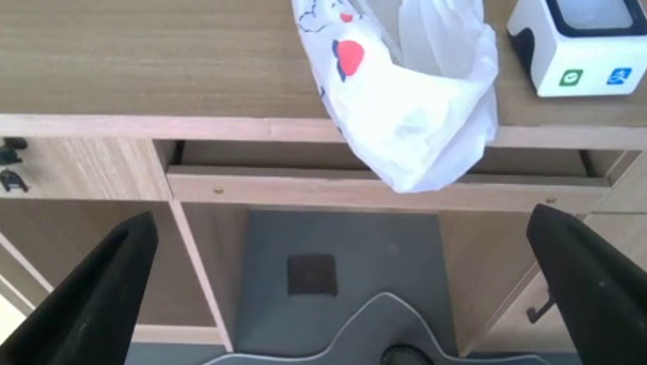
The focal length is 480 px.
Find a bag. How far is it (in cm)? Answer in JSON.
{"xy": [404, 95], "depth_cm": 33.2}
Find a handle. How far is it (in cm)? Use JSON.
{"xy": [534, 314], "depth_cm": 77.6}
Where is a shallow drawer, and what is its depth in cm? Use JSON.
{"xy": [70, 168], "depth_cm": 52.3}
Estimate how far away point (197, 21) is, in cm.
51.9
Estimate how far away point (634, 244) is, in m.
0.619
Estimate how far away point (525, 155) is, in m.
0.533
